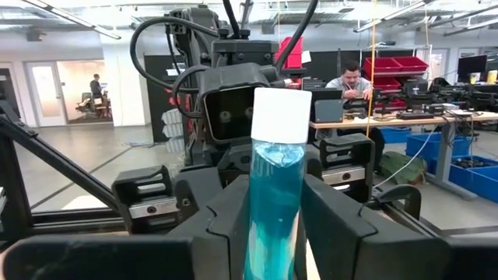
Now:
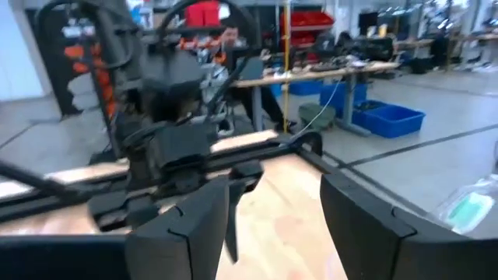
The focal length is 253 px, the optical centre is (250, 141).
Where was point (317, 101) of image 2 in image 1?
[402, 151]
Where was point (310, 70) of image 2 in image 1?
[397, 116]
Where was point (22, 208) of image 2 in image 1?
[96, 222]
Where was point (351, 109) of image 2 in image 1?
[448, 164]
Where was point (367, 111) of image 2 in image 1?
[472, 169]
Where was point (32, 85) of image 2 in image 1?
[138, 115]
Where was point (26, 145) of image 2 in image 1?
[122, 164]
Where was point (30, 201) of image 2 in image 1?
[104, 217]
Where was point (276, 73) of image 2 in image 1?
[357, 117]
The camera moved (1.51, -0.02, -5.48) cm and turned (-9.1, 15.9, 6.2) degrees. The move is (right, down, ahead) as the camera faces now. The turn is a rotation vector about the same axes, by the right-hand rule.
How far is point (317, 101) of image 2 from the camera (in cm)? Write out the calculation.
In image 1: (402, 151)
Lens distortion: small
With the camera's turn undone = (402, 151) rotated by (9.1, -15.9, -6.2) degrees = (317, 100)
Parallax in y = 100 − 101 = -1 px, too small to triangulate
Depth ≈ 367.7 cm
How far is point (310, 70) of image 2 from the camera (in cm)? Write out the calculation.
In image 1: (397, 116)
Lens distortion: small
With the camera's turn undone = (397, 116) rotated by (9.1, -15.9, -6.2) degrees = (312, 68)
Parallax in x = 312 − 310 = 2 px, too small to triangulate
Depth ≈ 248.5 cm
